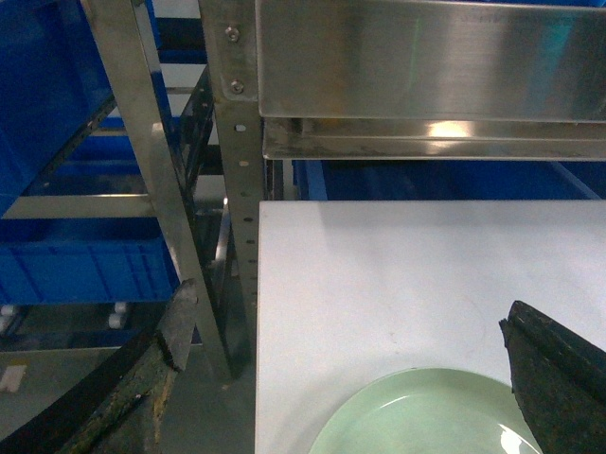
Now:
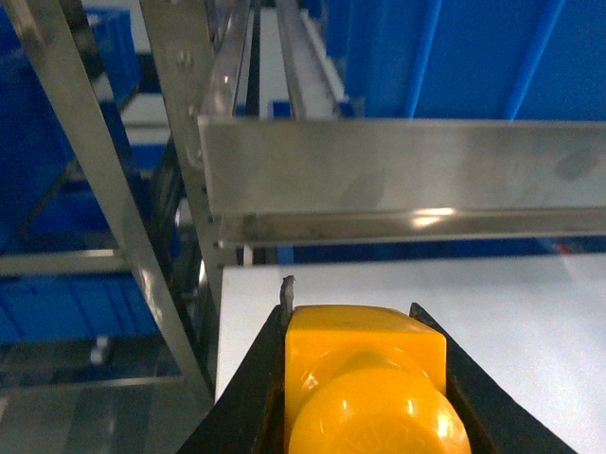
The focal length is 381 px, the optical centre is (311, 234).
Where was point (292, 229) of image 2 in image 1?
[341, 145]
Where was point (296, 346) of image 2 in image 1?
moved
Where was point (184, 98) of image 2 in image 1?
[222, 13]
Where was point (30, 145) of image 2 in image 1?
[53, 85]
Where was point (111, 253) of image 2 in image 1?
[137, 197]
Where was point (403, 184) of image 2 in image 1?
[470, 87]
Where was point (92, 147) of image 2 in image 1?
[123, 65]
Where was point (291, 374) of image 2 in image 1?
moved
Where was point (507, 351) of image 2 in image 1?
[566, 288]
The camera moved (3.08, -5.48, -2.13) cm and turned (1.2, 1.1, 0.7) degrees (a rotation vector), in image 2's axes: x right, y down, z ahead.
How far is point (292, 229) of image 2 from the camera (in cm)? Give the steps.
Match in image 1: (341, 145)
Lens distortion: small
Without the rotation = (341, 145) rotated by (-1.2, -1.1, -0.7) degrees = (332, 153)
Parallax in y = 153 - 229 = -76 px
Pixels from centre = 153 - 234 = -81 px
Depth = (focal length × move down - pixels from centre × move ahead) / parallax = (381 × (-5.48) - (-81) × (-2.13)) / (-76) = (-2087.88 - 172.53) / (-76) = -2260.41 / (-76) = 29.7 cm
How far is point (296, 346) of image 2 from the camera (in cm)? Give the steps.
Match in image 1: it moved, so can't triangulate
Depth ≈ 7.2 cm
